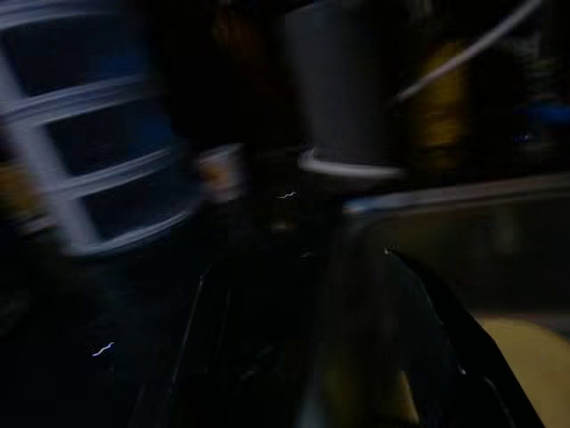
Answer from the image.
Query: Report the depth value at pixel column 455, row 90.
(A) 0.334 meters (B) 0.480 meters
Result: (B) 0.480 meters
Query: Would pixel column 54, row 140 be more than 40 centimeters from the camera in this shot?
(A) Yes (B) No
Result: (A) Yes
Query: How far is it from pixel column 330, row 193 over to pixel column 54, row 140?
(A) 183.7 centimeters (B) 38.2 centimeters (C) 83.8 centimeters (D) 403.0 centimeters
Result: (B) 38.2 centimeters
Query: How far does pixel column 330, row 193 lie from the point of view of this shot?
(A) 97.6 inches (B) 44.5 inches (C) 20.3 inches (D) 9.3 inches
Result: (C) 20.3 inches
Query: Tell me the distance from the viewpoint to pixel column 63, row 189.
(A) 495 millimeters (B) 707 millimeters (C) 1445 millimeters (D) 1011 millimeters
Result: (A) 495 millimeters
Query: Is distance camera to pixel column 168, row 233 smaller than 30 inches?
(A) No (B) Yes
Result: (B) Yes
